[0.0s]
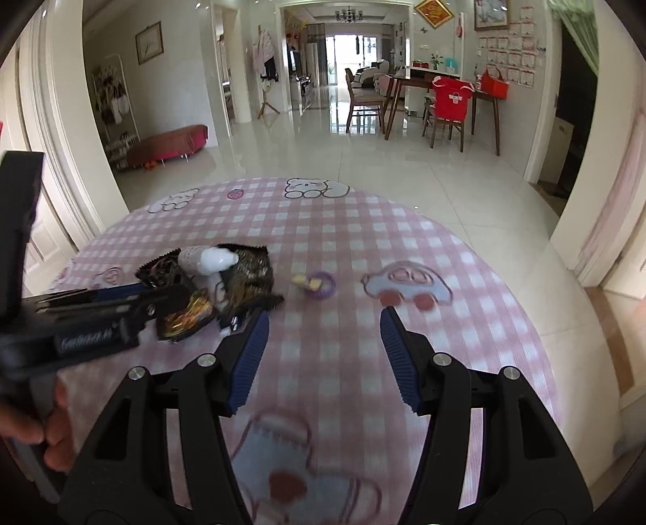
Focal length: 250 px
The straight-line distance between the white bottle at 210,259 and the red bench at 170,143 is 300 centimetres.
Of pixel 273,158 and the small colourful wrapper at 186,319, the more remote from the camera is pixel 273,158.
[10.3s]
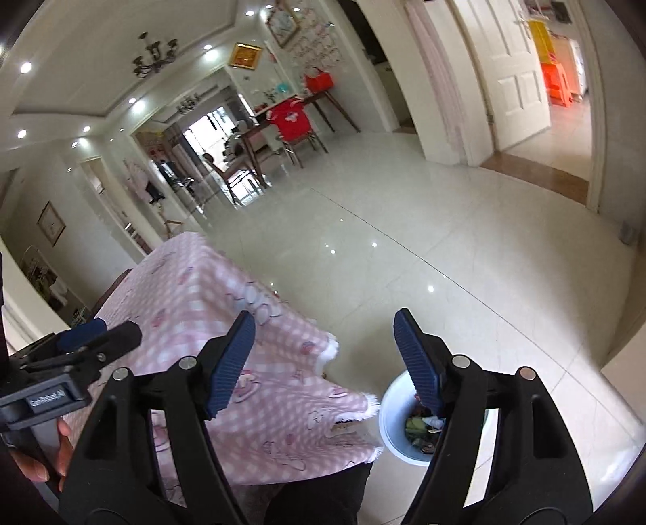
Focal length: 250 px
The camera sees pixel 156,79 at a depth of 270 centimetres.
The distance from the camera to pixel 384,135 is 244 centimetres.
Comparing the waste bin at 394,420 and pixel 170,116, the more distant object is pixel 170,116.
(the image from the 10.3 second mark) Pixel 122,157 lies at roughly 305 centimetres from the camera.
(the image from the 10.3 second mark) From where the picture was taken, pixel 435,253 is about 103 centimetres away.
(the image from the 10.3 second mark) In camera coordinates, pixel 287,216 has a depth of 202 centimetres.
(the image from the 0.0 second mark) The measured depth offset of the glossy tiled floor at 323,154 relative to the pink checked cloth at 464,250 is 202 centimetres.
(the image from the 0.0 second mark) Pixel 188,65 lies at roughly 193 centimetres from the camera.
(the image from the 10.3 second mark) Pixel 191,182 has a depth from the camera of 454 centimetres.
